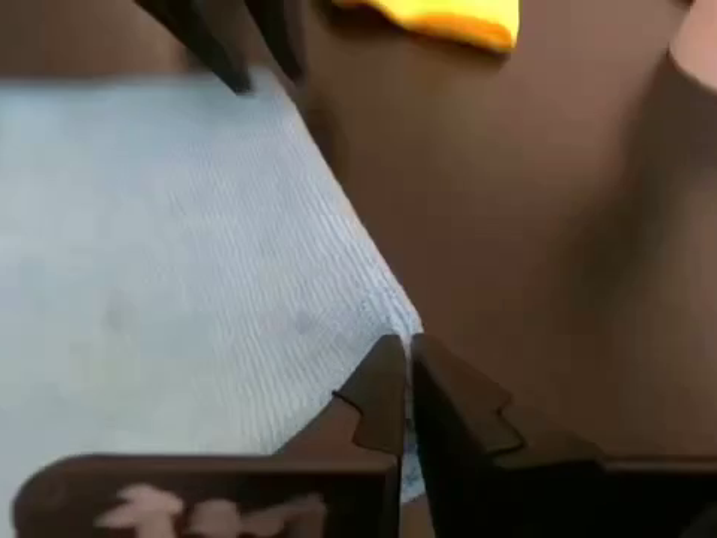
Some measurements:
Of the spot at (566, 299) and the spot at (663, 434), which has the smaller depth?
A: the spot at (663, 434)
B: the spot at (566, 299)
A: the spot at (663, 434)
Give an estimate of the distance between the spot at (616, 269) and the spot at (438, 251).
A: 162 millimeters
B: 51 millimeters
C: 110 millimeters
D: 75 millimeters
D: 75 millimeters
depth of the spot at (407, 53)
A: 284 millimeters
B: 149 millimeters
A: 284 millimeters
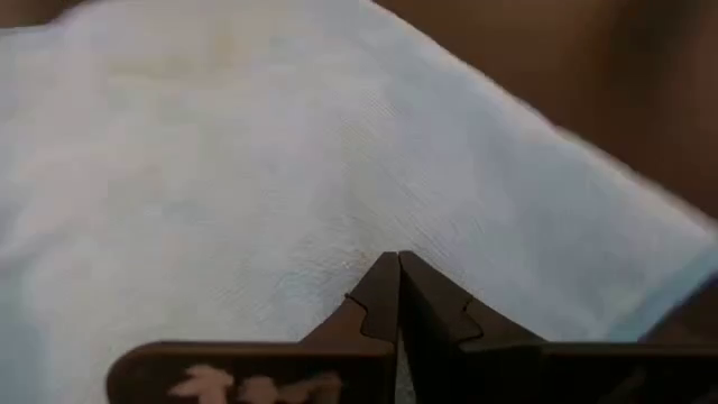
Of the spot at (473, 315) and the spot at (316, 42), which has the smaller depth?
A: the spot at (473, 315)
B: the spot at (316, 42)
A: the spot at (473, 315)
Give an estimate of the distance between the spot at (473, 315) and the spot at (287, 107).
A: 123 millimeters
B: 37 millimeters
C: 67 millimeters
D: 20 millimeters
A: 123 millimeters
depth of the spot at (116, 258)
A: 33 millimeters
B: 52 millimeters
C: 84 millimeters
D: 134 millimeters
D: 134 millimeters
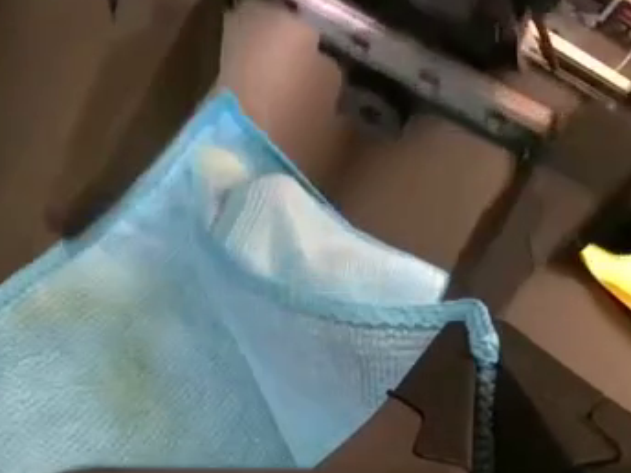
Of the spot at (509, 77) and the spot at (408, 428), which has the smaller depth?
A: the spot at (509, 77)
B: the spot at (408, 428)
B: the spot at (408, 428)
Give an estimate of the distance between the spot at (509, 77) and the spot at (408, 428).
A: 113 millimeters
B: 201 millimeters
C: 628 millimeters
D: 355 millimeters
A: 113 millimeters
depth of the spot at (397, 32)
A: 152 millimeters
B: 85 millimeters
A: 152 millimeters
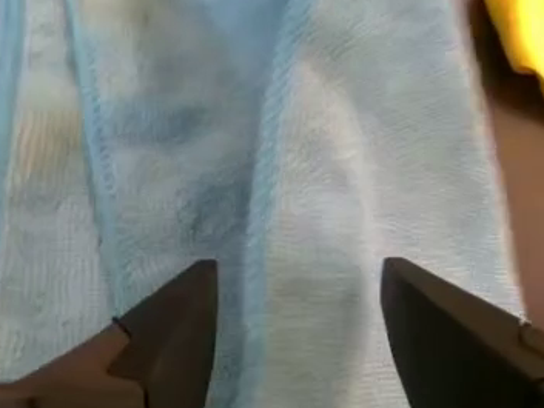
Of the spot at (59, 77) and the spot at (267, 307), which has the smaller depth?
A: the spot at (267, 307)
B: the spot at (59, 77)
A: the spot at (267, 307)
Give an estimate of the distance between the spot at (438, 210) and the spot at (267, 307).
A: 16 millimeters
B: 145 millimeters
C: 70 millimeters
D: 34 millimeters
C: 70 millimeters
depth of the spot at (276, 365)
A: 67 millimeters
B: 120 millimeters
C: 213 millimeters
B: 120 millimeters
